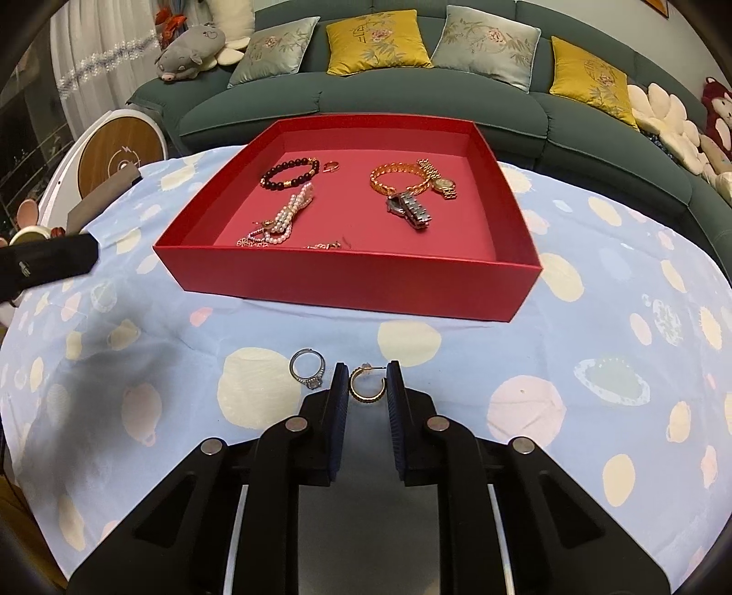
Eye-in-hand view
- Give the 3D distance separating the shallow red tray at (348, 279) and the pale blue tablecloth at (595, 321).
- around 177 mm
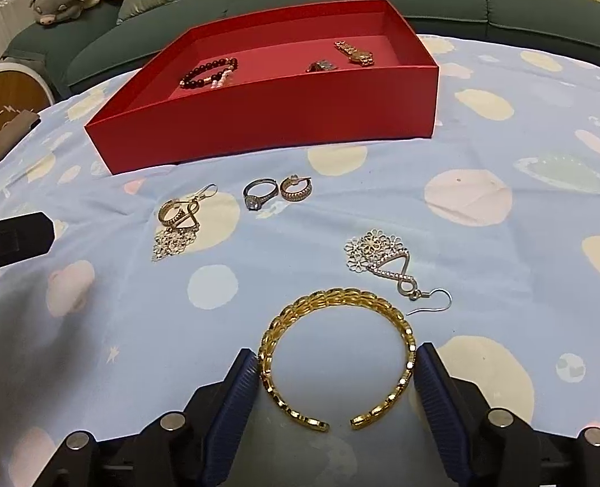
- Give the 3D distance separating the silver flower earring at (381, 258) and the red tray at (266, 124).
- around 114 mm
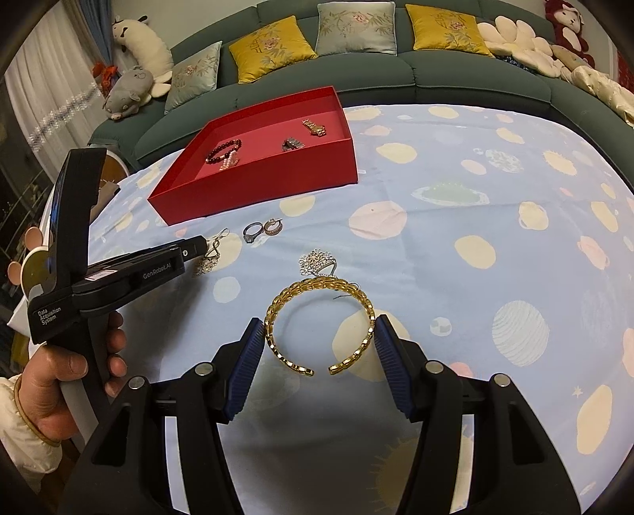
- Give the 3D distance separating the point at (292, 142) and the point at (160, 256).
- around 229 mm
